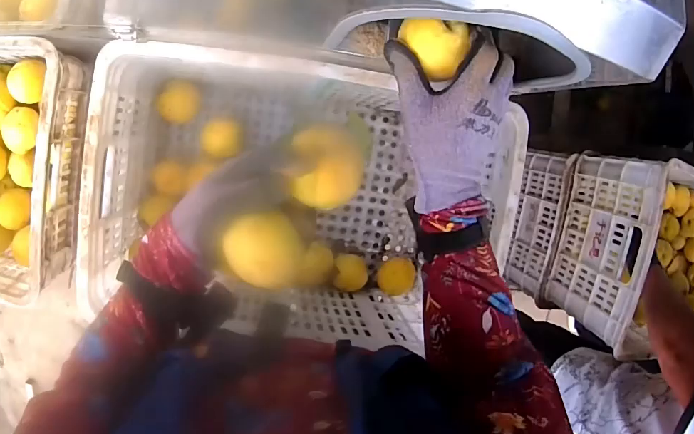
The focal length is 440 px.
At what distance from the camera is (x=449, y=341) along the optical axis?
364mm

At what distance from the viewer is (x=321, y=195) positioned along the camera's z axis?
1.128 ft

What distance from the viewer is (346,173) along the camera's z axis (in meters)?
0.343

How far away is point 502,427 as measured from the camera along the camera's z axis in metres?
0.299

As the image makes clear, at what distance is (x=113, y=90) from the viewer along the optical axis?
0.460 metres

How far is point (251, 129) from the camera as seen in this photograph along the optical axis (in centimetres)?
72.5

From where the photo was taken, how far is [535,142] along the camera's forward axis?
1.192 m

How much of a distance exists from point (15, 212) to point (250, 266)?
0.475 m

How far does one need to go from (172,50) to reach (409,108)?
0.919 ft

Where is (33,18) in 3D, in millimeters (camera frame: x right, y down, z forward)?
(-415, -271, 436)

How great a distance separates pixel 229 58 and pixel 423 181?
0.869 feet

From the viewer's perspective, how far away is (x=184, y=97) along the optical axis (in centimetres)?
67.2

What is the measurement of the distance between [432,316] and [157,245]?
0.249 meters

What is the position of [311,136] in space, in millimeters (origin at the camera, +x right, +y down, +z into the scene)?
(-28, -63, 342)

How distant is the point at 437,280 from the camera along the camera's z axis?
37.2 centimetres

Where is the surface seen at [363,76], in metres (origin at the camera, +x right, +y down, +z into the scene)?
(0.022, -0.156, 0.476)
